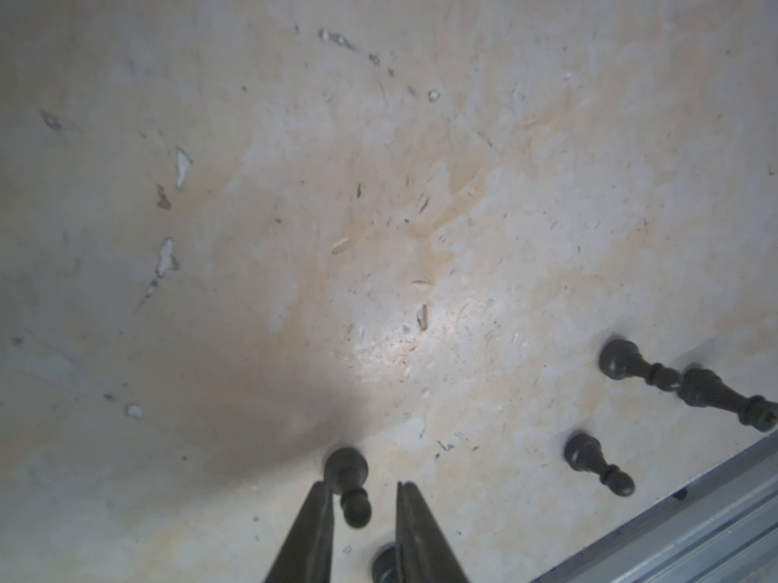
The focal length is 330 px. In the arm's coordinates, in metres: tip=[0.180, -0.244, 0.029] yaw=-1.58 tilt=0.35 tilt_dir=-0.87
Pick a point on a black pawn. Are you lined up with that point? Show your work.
Black pawn: at (347, 469)
Going straight down, the gripper lands at: (340, 454)
Gap right in the image ≈ 0.002 m
Gap up in the image ≈ -0.004 m
Image right, in the arm's axes = (cos(yaw), sin(yaw)) = (cos(-1.58), sin(-1.58)) = (-0.009, -1.000)
Image up, in the arm's axes = (-sin(yaw), cos(yaw)) = (1.000, -0.009)
Move = gap right × image right + gap up × image up = 0.002 × (-0.009, -1.000) + (-0.004) × (1.000, -0.009) = (-0.004, -0.002) m
Goal = tip + move = (0.180, -0.244) + (-0.004, -0.002) = (0.176, -0.246) m
Distance to move = √((-0.004)² + (-0.002)²) = 0.004 m
Lined up (within 0.02 m)? 0.004 < 0.02, so yes
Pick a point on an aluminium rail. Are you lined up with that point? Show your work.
Aluminium rail: at (710, 530)
Going straight down, the gripper lands at: (340, 454)
Gap right in the image ≈ 0.214 m
Gap up in the image ≈ -0.089 m
Image right, in the arm's axes = (cos(yaw), sin(yaw)) = (cos(-1.58), sin(-1.58)) = (-0.009, -1.000)
Image up, in the arm's axes = (-sin(yaw), cos(yaw)) = (1.000, -0.009)
Move = gap right × image right + gap up × image up = 0.214 × (-0.009, -1.000) + (-0.089) × (1.000, -0.009) = (-0.091, -0.213) m
Goal = tip + move = (0.180, -0.244) + (-0.091, -0.213) = (0.089, -0.457) m
Distance to move = √((-0.091)² + (-0.213)²) = 0.232 m
Lined up (within 0.02 m)? 0.232 ≥ 0.02, so no
